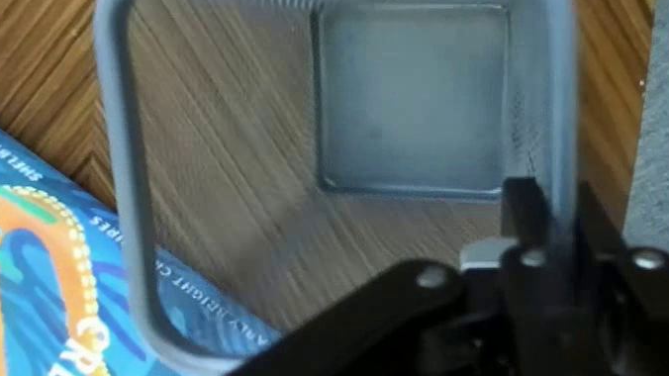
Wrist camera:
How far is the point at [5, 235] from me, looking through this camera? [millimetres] Relative to the camera, the point at [5, 235] sits at a depth of 287 millimetres.
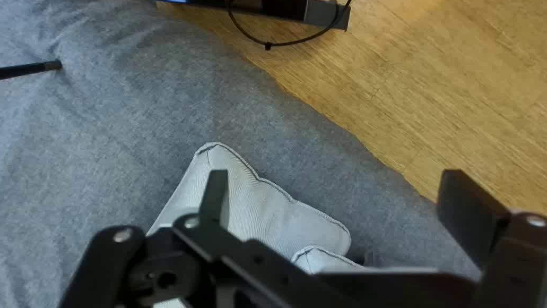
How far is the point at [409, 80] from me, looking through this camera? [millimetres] Relative to the camera, the point at [409, 80] sits at a depth of 1333 millimetres.
